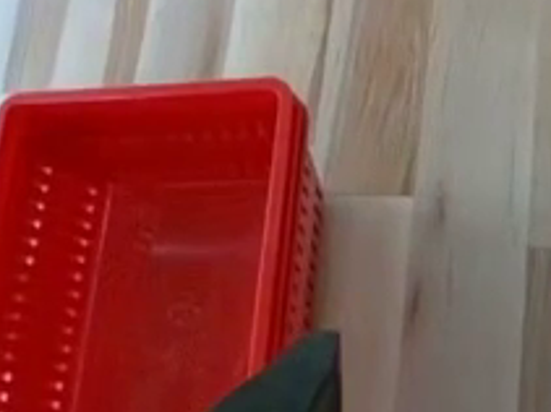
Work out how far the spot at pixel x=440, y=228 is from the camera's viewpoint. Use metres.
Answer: Looks like 0.317 metres.
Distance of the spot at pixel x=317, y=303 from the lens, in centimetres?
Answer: About 32.6 centimetres.
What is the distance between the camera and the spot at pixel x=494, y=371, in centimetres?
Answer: 29.2 centimetres, roughly.
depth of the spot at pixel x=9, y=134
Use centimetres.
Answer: It's roughly 31.8 centimetres from the lens.
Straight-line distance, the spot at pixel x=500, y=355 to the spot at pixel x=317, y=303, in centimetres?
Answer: That's roughly 7.3 centimetres.
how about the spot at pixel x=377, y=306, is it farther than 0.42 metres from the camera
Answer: No
